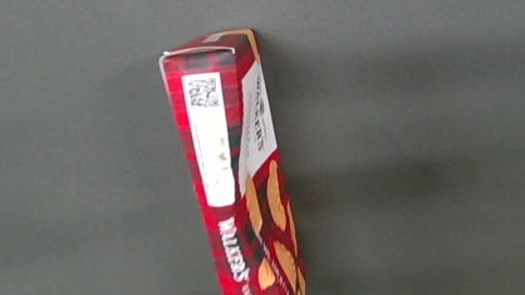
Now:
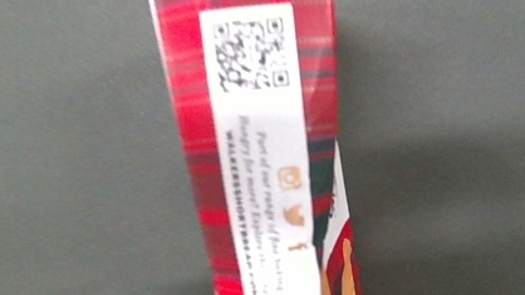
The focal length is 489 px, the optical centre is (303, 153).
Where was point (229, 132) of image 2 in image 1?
[195, 124]
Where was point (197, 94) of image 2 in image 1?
[182, 108]
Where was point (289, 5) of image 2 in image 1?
[218, 73]
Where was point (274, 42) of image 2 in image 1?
[212, 88]
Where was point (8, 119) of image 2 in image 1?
[79, 89]
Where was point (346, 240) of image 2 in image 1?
[273, 161]
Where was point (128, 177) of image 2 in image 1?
[150, 123]
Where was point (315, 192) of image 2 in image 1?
[231, 147]
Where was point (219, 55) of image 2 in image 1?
[190, 94]
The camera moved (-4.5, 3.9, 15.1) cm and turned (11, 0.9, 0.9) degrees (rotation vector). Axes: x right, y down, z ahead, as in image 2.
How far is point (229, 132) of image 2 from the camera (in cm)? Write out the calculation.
Same point in image 1: (195, 124)
Lens distortion: small
Without the rotation = (195, 124) rotated by (-11, -0.9, -0.9) degrees = (186, 220)
Parallax in y = 220 − 132 = 88 px
Pixels from centre = 220 − 153 = 67 px
Depth = (focal length × move down − pixels from centre × move ahead) / parallax = (489 × 3.9 − 67 × 15.1) / 88 = (1907.1 − 1011.7) / 88 = 895.4 / 88 = 10.2 cm
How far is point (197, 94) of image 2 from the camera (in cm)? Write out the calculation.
Same point in image 1: (182, 108)
Lens distortion: small
Without the rotation = (182, 108) rotated by (-11, -0.9, -0.9) degrees = (174, 204)
Parallax in y = 204 − 94 = 110 px
Pixels from centre = 204 − 153 = 51 px
Depth = (focal length × move down − pixels from centre × move ahead) / parallax = (489 × 3.9 − 51 × 15.1) / 110 = (1907.1 − 770.1) / 110 = 1137 / 110 = 10.3 cm
